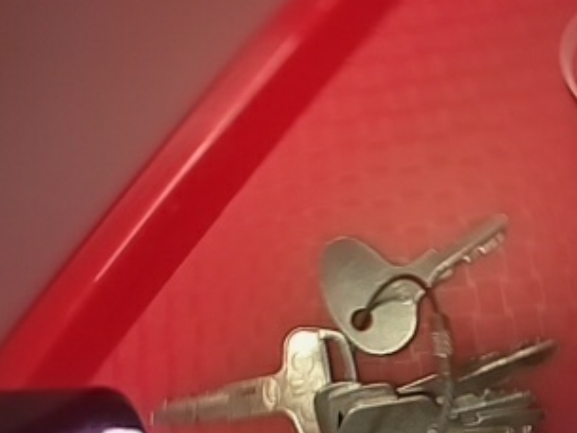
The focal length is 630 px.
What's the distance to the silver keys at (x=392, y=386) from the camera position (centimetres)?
~16 cm.
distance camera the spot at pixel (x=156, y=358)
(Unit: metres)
~0.18 m.
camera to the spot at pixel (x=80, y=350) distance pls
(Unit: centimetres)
~18 cm.
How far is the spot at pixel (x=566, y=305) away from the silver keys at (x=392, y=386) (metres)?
~0.05 m.
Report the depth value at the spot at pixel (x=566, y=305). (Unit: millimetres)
~154 mm.
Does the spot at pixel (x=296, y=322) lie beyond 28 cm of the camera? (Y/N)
N.
